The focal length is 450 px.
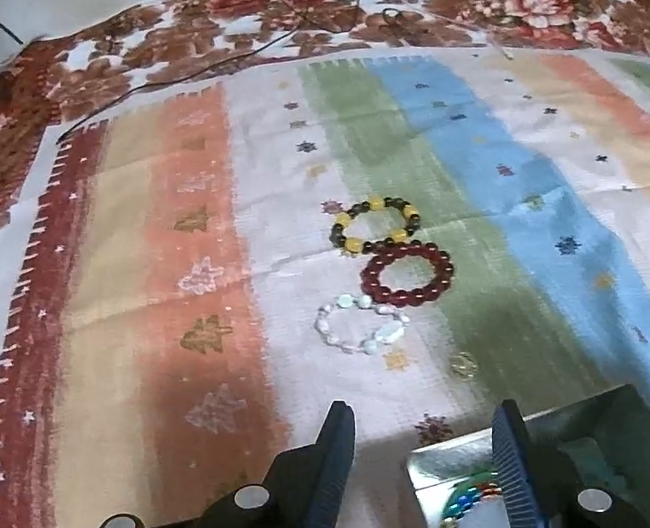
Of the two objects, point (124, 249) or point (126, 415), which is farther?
point (124, 249)

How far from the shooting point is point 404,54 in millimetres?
692

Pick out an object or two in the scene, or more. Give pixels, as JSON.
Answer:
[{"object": "dark red bracelet", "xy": [409, 275]}, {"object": "black-and-yellow bracelet", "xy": [377, 231]}, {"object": "white bracelet", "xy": [361, 325]}, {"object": "small gold ring", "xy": [464, 365]}]

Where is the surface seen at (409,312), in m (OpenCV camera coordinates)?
(0.064, 0.037, 0.338)

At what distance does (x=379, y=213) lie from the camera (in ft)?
1.377

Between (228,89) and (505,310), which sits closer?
(505,310)

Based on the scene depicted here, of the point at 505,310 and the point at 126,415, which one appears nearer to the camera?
the point at 126,415

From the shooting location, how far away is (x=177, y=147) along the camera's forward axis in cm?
53.7

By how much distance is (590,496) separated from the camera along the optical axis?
0.214 feet

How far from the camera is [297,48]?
724 millimetres

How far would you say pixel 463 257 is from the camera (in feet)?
1.227

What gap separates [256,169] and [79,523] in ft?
1.239

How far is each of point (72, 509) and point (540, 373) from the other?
13.67 inches

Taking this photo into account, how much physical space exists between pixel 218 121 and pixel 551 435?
1.728 ft

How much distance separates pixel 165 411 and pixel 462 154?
1.288 ft

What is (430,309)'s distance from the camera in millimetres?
337

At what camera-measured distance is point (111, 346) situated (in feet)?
1.111

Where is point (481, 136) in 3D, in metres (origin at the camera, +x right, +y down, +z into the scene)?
(0.181, -0.156, 0.504)
